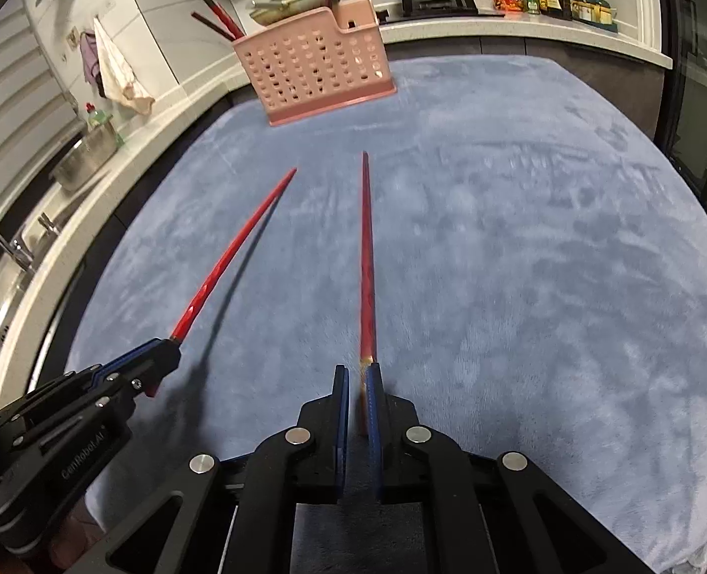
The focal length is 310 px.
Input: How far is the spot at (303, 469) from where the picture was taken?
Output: The spot at (303, 469) sits about 68 mm away.
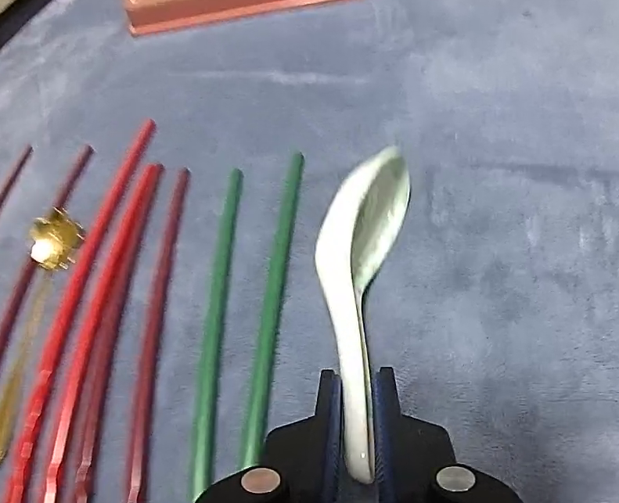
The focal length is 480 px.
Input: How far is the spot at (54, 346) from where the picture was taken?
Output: The spot at (54, 346) sits about 178 mm away.
